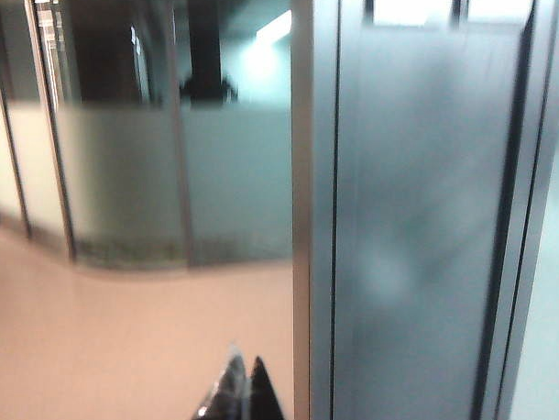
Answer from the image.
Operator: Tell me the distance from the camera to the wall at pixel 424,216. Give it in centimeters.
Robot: 49 cm
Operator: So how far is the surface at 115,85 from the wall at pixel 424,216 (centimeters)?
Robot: 268 cm
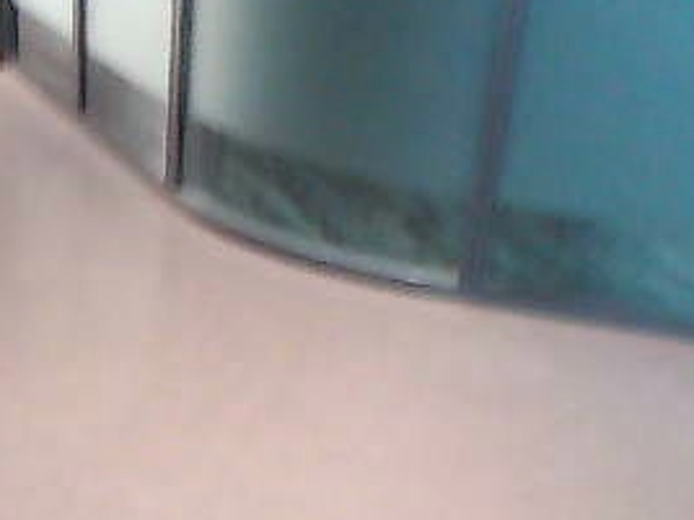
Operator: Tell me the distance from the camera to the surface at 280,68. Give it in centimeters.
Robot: 295 cm
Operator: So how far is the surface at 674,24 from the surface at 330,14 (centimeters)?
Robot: 79 cm
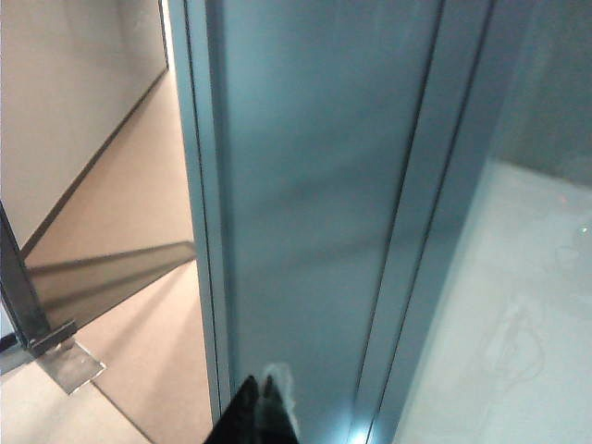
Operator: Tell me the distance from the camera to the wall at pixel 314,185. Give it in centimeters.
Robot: 39 cm
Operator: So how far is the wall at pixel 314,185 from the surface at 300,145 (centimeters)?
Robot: 4 cm
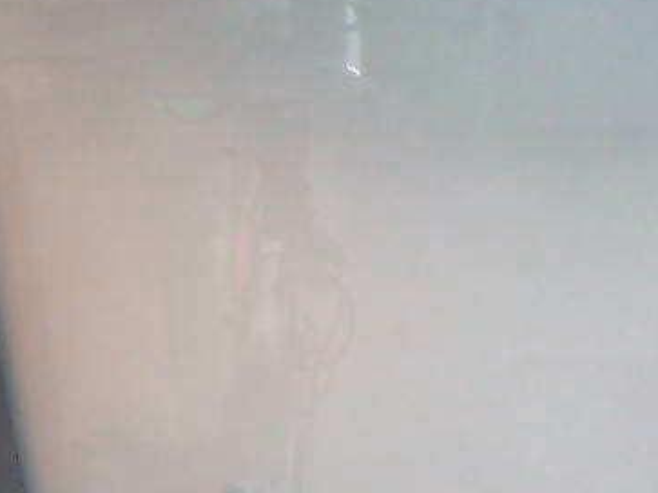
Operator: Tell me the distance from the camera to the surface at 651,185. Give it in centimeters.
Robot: 32 cm
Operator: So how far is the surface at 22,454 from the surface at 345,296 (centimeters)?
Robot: 18 cm
